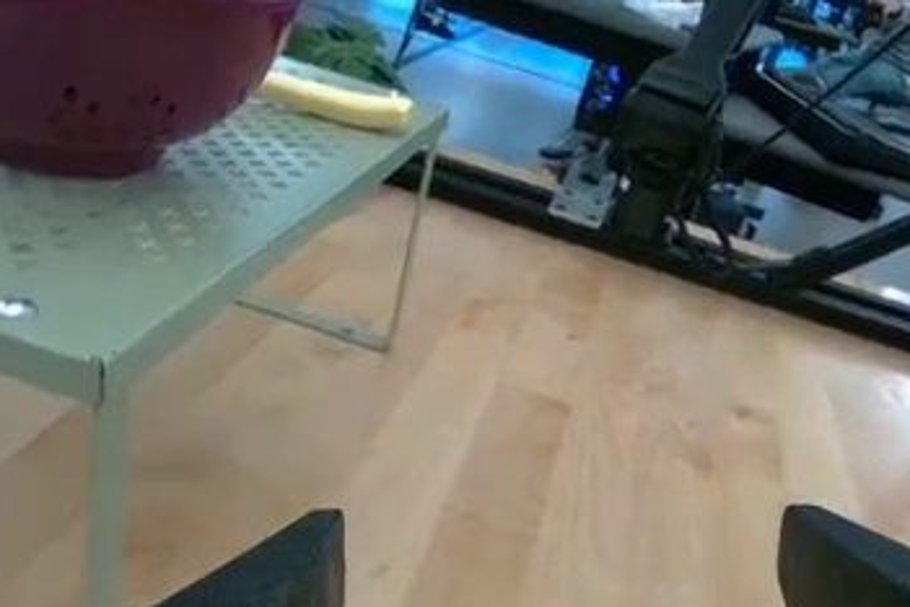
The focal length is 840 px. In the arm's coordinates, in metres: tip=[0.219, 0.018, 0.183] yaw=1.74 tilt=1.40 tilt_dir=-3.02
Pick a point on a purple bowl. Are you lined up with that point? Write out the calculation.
Purple bowl: at (86, 60)
Spot straight below the gripper: below the image
Error right in the image ≈ -0.121 m
Error up in the image ≈ 0.147 m
Image right, in the arm's axes = (cos(yaw), sin(yaw)) = (cos(1.74), sin(1.74)) = (-0.168, 0.986)
Image up, in the arm's axes = (-sin(yaw), cos(yaw)) = (-0.986, -0.168)
Move = error right * image right + error up * image up = -0.121 * (-0.168, 0.986) + 0.147 * (-0.986, -0.168) = (-0.125, -0.144) m
New position = tip + move = (0.219, 0.018) + (-0.125, -0.144) = (0.094, -0.126) m
Distance to move = sqrt((-0.125)^2 + (-0.144)^2) = 0.191 m
Lined up (within 0.02 m)? 0.191 >= 0.02, so no
